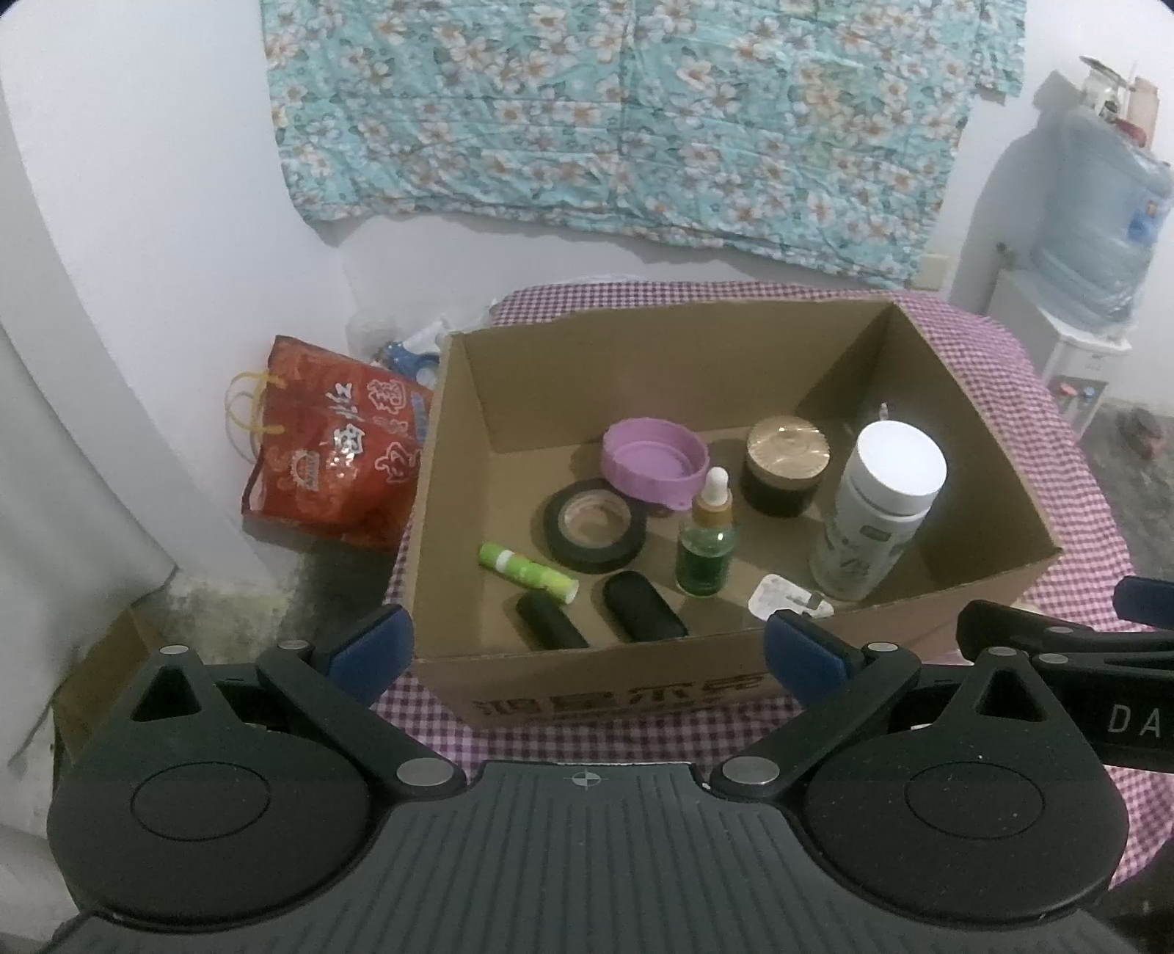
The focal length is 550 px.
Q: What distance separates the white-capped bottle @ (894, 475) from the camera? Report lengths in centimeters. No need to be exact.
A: 24 cm
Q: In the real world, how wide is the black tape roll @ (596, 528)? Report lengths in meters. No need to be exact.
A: 0.07 m
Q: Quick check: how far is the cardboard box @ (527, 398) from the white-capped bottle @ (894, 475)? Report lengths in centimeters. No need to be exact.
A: 24 cm
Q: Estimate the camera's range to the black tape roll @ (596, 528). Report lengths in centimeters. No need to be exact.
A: 37 cm
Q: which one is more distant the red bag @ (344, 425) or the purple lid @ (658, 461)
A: the red bag
